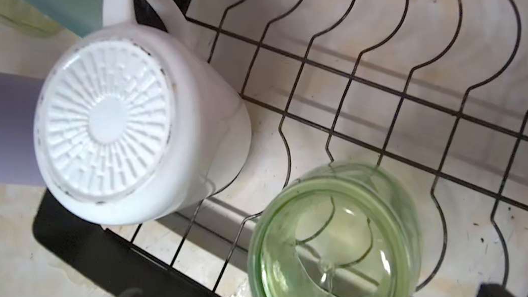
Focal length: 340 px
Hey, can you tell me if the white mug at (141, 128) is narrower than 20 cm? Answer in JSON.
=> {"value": true}
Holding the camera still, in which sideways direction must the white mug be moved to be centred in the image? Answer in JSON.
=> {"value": "right"}
